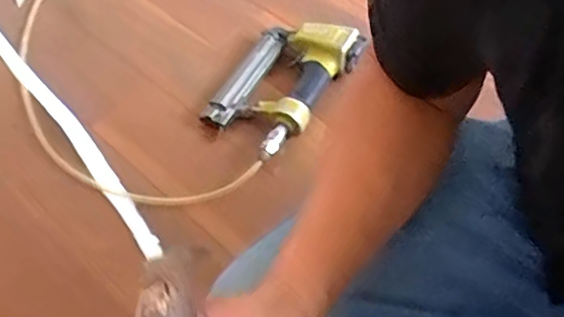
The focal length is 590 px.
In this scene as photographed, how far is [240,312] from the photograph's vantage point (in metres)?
0.35

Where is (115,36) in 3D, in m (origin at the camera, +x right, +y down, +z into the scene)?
(-0.360, -0.263, 1.273)

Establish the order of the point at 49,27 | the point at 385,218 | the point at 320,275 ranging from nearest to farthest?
1. the point at 320,275
2. the point at 385,218
3. the point at 49,27

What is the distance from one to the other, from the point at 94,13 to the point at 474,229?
977mm

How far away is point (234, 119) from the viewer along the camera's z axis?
865 millimetres

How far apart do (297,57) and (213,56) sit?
60.2 centimetres

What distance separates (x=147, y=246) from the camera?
0.75 m

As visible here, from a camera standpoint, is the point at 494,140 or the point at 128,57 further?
the point at 128,57

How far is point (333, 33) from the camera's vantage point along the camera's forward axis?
2.992 ft

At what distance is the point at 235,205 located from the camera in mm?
956

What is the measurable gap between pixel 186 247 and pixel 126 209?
0.18 m

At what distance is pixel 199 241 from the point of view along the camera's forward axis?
3.057 ft

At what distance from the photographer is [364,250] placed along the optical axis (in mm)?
431

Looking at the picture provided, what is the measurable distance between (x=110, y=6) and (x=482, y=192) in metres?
0.99

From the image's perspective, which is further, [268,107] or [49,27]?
[49,27]

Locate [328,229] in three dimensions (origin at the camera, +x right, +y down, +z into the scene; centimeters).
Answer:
(3.3, 5.1, 42.6)

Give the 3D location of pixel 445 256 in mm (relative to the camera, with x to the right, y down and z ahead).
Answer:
(141, 84, 508)

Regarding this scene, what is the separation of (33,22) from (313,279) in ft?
2.88

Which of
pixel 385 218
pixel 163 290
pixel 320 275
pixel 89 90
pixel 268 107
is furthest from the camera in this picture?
pixel 89 90

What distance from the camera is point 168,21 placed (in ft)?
4.64

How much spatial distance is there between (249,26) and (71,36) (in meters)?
0.54

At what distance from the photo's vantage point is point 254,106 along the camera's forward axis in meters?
0.87

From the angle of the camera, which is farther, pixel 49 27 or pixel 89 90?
pixel 89 90
